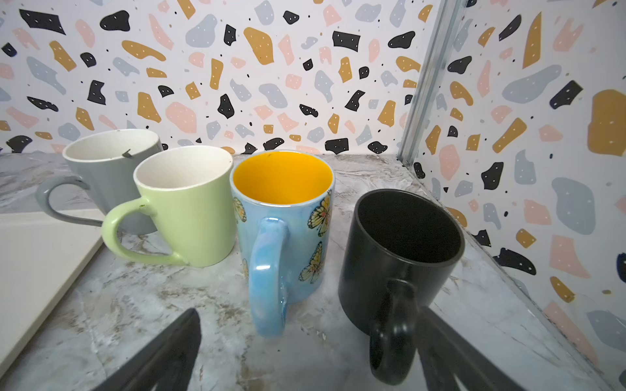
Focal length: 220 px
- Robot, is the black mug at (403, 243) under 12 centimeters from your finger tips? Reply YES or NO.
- NO
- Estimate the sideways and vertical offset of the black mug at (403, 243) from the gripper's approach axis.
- 9.4 centimeters to the right / 5.2 centimeters down
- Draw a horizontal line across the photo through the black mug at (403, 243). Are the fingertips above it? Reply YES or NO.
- NO
